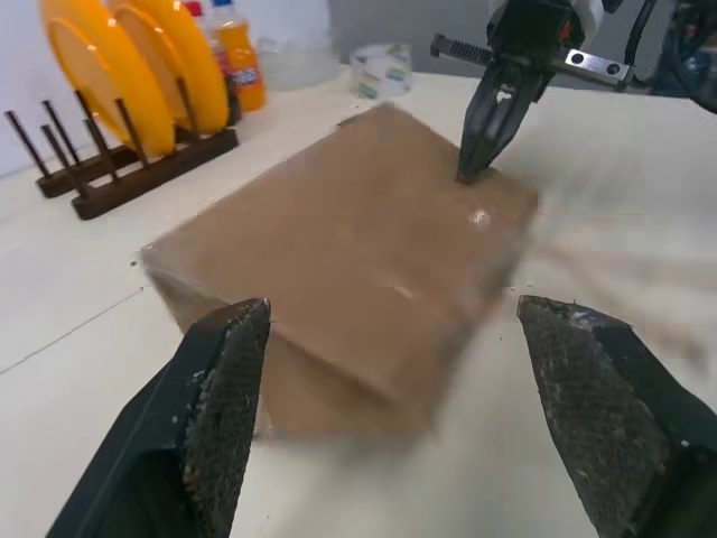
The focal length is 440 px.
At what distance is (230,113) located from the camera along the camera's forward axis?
603 mm

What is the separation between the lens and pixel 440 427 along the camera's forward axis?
0.219 metres

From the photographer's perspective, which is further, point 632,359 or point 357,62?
point 357,62

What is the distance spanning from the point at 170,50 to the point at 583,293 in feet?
1.489

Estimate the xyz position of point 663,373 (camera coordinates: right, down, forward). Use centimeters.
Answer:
(4.5, 1.5, 6.5)

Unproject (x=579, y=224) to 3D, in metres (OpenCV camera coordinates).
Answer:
(0.176, -0.037, 0.349)

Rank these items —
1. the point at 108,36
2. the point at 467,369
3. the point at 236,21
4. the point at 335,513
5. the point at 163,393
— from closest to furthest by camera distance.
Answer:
the point at 163,393, the point at 335,513, the point at 467,369, the point at 108,36, the point at 236,21

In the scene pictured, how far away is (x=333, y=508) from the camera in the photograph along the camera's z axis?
19.3 cm

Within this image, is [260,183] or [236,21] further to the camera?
[236,21]

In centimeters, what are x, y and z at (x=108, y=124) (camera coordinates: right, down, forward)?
(-29.1, -17.1, 50.9)

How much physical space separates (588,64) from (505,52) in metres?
0.048

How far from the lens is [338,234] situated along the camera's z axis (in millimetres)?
210

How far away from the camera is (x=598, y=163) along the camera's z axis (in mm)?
422

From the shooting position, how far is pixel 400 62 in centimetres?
61.9

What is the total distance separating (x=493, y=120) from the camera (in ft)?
0.897

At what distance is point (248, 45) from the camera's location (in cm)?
61.1

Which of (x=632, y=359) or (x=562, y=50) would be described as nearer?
(x=632, y=359)

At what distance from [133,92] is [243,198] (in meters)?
0.310

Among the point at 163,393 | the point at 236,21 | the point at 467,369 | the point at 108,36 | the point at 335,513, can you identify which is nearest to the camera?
the point at 163,393

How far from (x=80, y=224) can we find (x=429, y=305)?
402mm

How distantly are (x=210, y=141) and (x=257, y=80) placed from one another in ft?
0.544

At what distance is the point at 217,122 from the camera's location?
52.3 cm

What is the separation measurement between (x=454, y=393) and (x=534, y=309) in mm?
150
